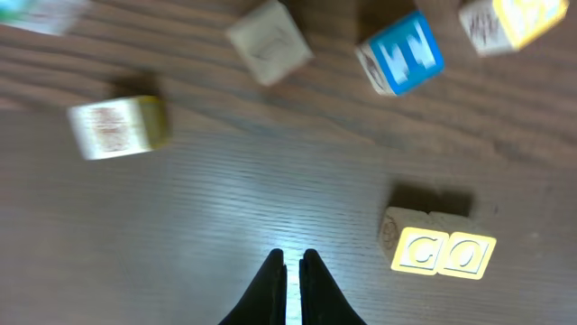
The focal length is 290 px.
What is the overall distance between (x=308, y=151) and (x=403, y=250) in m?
0.08

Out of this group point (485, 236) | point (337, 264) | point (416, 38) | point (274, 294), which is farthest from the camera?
point (337, 264)

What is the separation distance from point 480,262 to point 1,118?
31.1 cm

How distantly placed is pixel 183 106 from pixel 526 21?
193mm

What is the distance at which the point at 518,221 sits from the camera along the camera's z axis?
0.21 m

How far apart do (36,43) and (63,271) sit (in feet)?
0.50

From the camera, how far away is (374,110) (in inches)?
7.29

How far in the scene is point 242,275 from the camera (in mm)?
213

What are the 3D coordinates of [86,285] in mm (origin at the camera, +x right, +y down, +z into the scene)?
(-150, 90, 212)

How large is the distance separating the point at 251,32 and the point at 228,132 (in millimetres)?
65

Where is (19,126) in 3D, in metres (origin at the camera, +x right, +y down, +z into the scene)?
(-0.171, -0.023, 0.183)

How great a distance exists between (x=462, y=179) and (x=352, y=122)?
0.284ft

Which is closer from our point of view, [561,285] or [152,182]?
[152,182]

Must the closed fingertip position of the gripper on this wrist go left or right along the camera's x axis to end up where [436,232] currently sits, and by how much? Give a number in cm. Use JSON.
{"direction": "right", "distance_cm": 8.9}

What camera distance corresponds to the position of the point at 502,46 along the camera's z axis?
0.512 feet

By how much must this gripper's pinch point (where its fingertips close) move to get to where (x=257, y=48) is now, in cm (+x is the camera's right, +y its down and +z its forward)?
(-1.6, -9.1, 5.1)

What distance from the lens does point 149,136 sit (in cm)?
16.4

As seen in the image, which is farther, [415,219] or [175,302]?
[175,302]

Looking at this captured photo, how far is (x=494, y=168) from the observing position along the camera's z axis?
0.646ft

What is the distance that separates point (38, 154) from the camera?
0.19m

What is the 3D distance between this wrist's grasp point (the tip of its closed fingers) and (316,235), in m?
0.11

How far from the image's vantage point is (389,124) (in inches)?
7.39

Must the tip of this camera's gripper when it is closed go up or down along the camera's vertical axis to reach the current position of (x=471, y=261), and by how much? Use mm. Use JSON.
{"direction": "down", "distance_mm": 27}

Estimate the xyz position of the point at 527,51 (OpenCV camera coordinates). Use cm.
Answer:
(14.6, -6.8, 17.9)

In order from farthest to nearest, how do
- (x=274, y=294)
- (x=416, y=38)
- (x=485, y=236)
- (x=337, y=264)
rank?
(x=337, y=264) → (x=485, y=236) → (x=416, y=38) → (x=274, y=294)

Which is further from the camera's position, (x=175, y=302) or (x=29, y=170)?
(x=175, y=302)

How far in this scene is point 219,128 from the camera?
0.19 meters
